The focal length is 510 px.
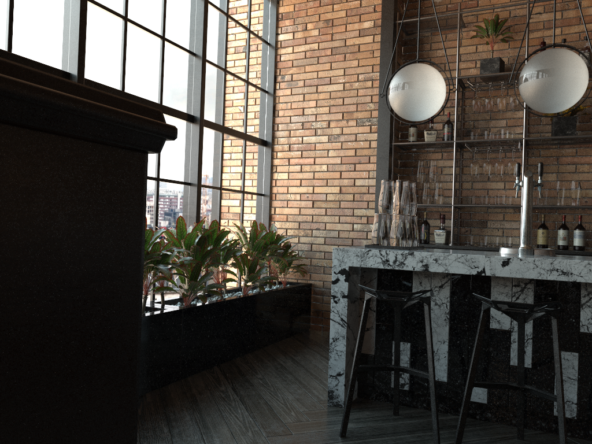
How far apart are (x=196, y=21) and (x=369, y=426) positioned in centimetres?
339

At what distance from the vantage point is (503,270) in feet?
8.30

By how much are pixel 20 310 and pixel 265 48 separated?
202 inches

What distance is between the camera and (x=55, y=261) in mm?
558

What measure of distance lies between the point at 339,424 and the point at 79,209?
2357 mm

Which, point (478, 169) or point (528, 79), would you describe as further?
point (478, 169)

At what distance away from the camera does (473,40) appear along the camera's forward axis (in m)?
4.87

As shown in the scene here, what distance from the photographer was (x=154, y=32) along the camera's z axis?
3.80m

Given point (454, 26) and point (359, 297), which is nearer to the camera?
point (359, 297)

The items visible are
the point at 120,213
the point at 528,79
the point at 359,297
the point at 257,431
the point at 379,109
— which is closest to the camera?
the point at 120,213

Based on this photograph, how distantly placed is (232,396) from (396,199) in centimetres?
152

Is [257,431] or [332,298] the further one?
[332,298]

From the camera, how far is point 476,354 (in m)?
2.40

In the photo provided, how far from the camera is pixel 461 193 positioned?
4883 mm

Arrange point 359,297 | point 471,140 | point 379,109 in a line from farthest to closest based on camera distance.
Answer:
point 379,109 > point 471,140 > point 359,297

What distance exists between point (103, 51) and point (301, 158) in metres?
2.29

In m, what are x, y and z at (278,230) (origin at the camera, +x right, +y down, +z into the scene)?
(-0.18, 0.09, 5.28)

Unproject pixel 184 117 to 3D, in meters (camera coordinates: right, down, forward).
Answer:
(-0.90, -0.84, 4.13)

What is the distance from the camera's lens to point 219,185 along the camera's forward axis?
4628 millimetres

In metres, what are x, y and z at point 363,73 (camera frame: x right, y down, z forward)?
(0.65, -1.43, 4.93)

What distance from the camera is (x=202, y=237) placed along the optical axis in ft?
11.8

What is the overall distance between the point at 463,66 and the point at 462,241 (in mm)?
1668

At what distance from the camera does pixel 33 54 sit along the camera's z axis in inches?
115
